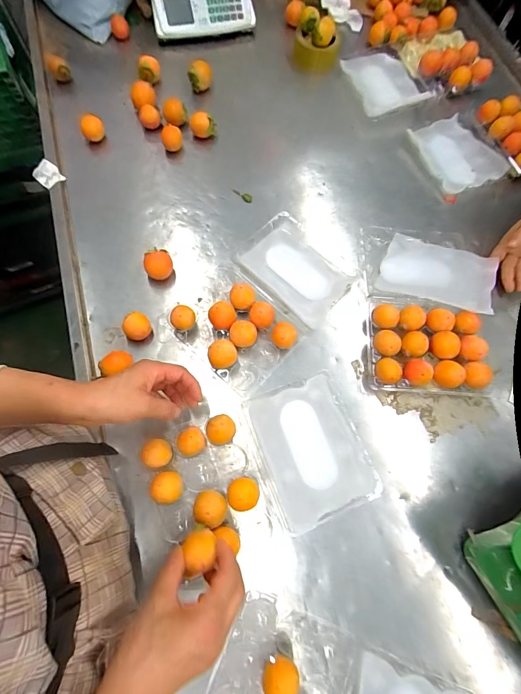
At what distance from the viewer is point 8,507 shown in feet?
0.807

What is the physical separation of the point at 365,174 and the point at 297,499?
2.022 feet

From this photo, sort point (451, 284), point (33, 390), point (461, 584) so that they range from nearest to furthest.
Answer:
1. point (33, 390)
2. point (461, 584)
3. point (451, 284)

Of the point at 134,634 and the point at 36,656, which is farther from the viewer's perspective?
the point at 134,634

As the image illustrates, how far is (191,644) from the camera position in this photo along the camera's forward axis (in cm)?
29.0

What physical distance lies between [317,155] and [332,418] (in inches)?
20.60

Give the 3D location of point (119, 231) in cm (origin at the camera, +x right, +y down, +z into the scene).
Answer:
(-25.4, -20.8, 60.9)

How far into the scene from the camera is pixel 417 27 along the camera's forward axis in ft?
2.555

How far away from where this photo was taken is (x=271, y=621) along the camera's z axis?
0.418m

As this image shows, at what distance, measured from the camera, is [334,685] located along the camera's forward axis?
400 millimetres

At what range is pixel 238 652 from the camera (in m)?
0.414

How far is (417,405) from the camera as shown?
1.743 feet

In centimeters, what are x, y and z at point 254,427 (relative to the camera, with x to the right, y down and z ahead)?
(-0.8, 11.9, 49.5)

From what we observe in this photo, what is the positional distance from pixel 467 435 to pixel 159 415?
1.512ft

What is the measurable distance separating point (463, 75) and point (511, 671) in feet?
3.442

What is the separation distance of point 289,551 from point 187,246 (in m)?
0.510

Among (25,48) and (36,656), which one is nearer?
(36,656)

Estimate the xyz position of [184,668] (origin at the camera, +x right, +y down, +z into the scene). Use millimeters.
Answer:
(-65, 274, 287)

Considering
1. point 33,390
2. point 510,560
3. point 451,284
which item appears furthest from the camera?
point 451,284

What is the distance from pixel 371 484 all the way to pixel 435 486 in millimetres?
110

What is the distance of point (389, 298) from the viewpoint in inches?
22.69

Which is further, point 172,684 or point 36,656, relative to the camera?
point 172,684

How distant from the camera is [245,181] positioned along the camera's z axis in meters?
0.655
